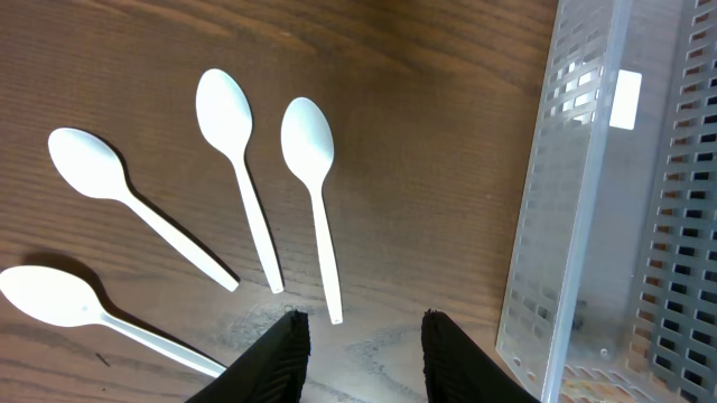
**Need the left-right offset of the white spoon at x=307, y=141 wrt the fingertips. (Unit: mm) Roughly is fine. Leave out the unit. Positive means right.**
-39

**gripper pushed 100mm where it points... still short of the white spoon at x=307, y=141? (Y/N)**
Y.

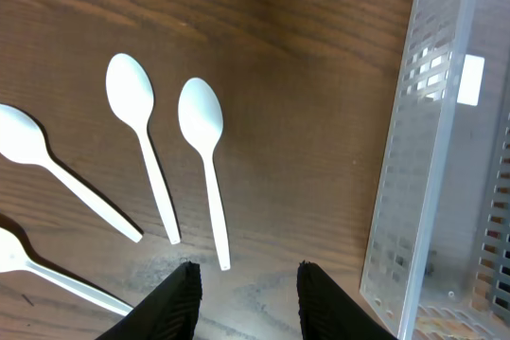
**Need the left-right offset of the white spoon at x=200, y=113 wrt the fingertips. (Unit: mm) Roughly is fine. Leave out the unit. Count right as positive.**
-39

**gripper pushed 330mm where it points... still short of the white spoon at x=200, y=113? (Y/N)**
N.

